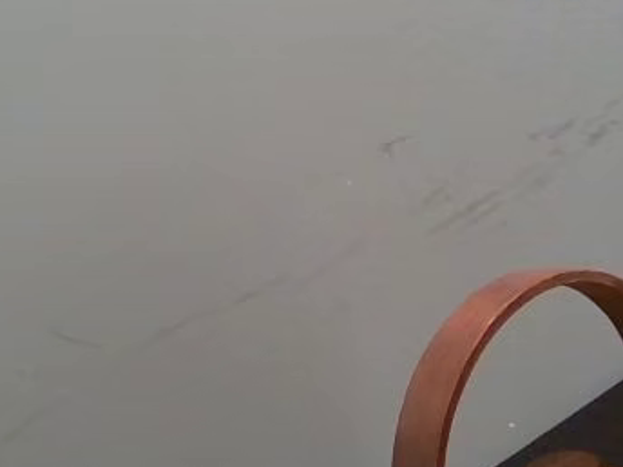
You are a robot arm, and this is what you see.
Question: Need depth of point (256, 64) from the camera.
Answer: Around 41.4 centimeters.

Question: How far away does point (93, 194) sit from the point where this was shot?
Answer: Around 39.0 centimeters.

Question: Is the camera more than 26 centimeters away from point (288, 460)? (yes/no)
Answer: Yes.

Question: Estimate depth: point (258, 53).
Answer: Around 41.3 centimeters.

